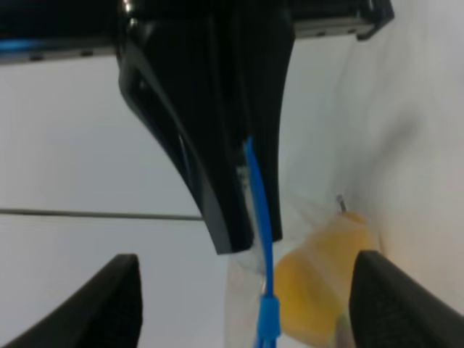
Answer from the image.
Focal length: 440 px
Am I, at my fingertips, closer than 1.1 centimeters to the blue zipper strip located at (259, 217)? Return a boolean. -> False
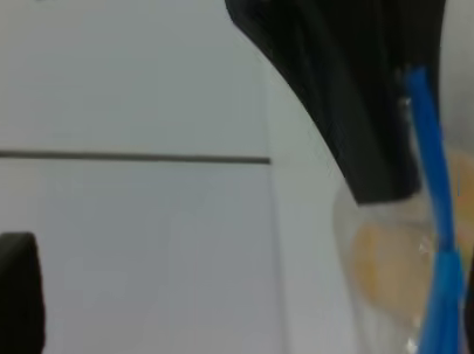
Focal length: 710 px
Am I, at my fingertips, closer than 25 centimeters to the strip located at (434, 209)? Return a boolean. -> True
